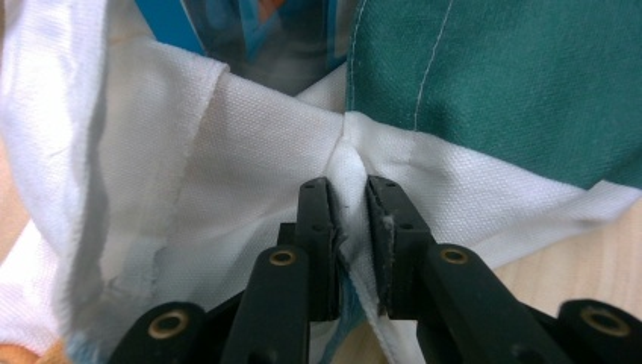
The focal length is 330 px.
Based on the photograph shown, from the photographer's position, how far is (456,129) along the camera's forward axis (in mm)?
119
